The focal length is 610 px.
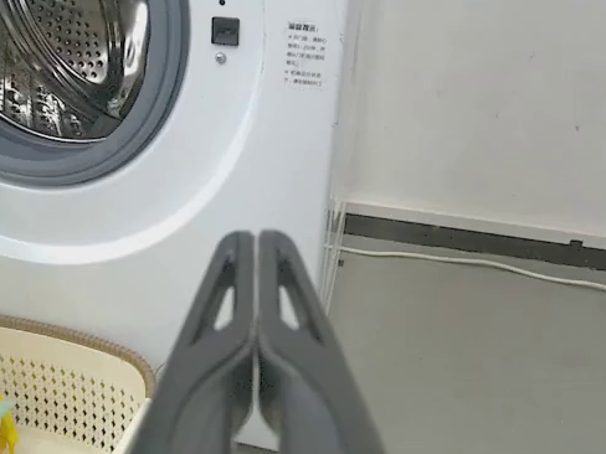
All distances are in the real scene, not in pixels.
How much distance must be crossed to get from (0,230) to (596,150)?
88.1cm

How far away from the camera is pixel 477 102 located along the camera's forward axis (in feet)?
3.269

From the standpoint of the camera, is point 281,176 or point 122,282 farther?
point 122,282

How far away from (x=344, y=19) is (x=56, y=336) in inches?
17.49

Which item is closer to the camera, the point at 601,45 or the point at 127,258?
the point at 127,258

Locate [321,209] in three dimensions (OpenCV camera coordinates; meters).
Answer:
(0.014, -0.016, 0.519)

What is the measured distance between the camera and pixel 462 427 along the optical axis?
30.82 inches

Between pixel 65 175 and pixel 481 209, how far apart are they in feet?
2.431

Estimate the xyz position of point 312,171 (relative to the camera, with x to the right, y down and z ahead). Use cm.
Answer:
(0.7, -4.6, 50.4)

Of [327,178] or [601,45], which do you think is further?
[601,45]

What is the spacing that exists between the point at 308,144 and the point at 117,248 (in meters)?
0.226

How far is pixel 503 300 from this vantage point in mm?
1020

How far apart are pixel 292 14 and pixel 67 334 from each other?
16.28 inches

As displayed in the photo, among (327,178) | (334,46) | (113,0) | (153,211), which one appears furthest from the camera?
(113,0)

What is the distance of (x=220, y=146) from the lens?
1.726ft

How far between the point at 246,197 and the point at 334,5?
0.175 metres

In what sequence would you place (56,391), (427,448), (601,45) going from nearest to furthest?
(56,391), (427,448), (601,45)

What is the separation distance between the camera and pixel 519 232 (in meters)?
1.087

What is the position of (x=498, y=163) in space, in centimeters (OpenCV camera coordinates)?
(32.0, -10.7, 104.1)

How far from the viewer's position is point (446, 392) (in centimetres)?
83.0

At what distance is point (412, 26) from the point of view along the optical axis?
3.135ft

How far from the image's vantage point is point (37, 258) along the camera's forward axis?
0.605 m

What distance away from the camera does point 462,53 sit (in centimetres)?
96.3
